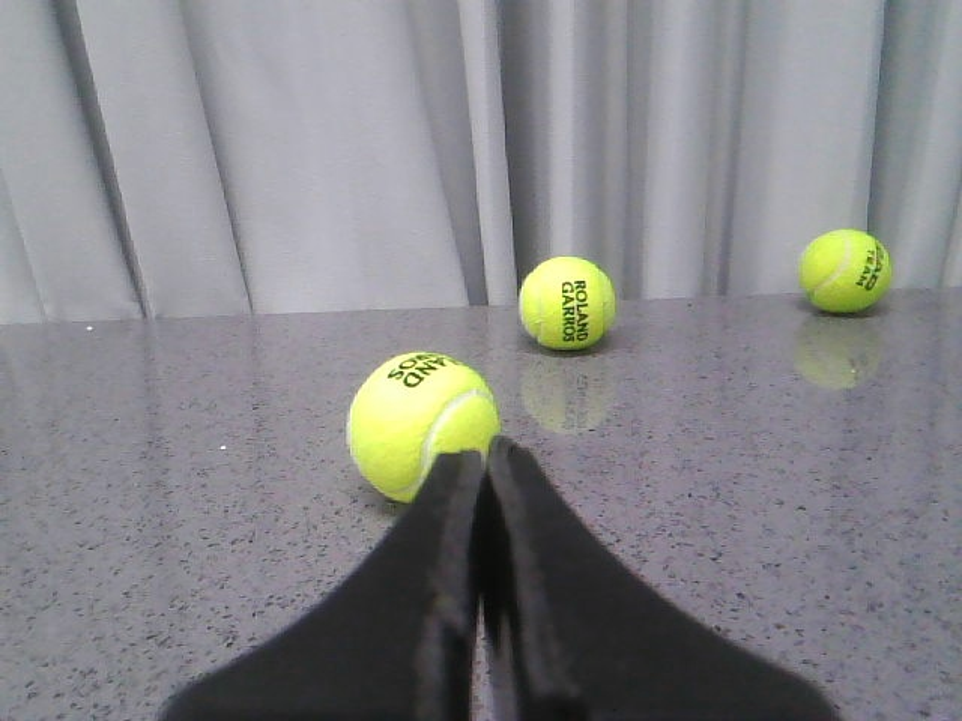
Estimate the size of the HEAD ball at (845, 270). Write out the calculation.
Real size ≈ 6.6 cm
Endpoints: (845, 229), (845, 314)
Size in pixels = 314 − 229 = 85 px
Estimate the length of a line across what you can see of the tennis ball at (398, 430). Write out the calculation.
Real size ≈ 6.7 cm
Endpoints: (354, 459), (482, 378)
Size in pixels = √((482 − 354)² + (459 − 378)²) = 151 px
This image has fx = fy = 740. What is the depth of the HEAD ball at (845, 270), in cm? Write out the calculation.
Depth = focal length × real size ÷ size in pixels = 740 × 6.6 ÷ 85 = 57.5 cm
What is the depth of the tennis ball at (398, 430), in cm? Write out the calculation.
Depth = focal length × real size ÷ size in pixels = 740 × 6.7 ÷ 151 = 32.8 cm
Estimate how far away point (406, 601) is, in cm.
7.4
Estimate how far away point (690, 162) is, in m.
0.631
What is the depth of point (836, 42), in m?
0.602
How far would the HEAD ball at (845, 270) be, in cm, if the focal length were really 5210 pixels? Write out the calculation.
Depth = focal length × real size ÷ size in pixels = 5210 × 6.6 ÷ 85 = 404.5 cm
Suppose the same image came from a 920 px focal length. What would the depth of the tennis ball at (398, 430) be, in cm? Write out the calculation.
Depth = focal length × real size ÷ size in pixels = 920 × 6.7 ÷ 151 = 40.8 cm
